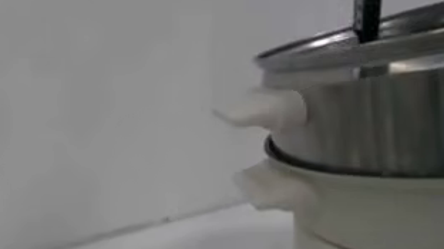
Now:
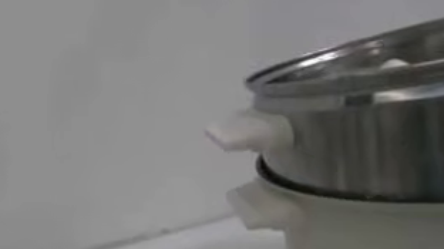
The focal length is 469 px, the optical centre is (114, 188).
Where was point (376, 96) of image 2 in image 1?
[393, 66]
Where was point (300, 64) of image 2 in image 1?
[312, 44]
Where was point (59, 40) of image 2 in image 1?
[60, 25]
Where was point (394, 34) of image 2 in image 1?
[406, 16]
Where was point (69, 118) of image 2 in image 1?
[70, 105]
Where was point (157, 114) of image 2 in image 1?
[160, 101]
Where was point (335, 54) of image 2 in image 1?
[347, 35]
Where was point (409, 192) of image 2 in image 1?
[428, 167]
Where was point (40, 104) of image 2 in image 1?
[41, 90]
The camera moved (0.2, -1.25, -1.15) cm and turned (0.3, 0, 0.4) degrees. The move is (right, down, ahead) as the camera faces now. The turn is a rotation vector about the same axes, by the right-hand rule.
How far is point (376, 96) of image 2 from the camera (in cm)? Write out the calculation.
Match in image 1: (393, 66)
Lens distortion: small
With the camera's turn undone = (393, 66) rotated by (-0.3, 0, -0.4) degrees = (392, 67)
Disparity in y = 67 − 96 = -29 px
Pixels from centre = 67 − 188 = -121 px
Depth = (focal length × move down − pixels from centre × move ahead) ÷ disparity = (469 × (-1.25) − (-121) × (-1.15)) ÷ (-29) = (-586.25 − 139.15) ÷ (-29) = -725.4 ÷ (-29) = 25.0 cm
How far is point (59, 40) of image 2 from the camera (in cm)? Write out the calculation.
Match in image 1: (60, 25)
Lens distortion: small
With the camera's turn undone = (60, 25) rotated by (-0.3, 0, -0.4) degrees = (59, 28)
Disparity in y = 28 − 40 = -12 px
Pixels from centre = 28 − 188 = -160 px
Depth = (focal length × move down − pixels from centre × move ahead) ÷ disparity = (469 × (-1.25) − (-160) × (-1.15)) ÷ (-12) = (-586.25 − 184) ÷ (-12) = -770.25 ÷ (-12) = 64.2 cm
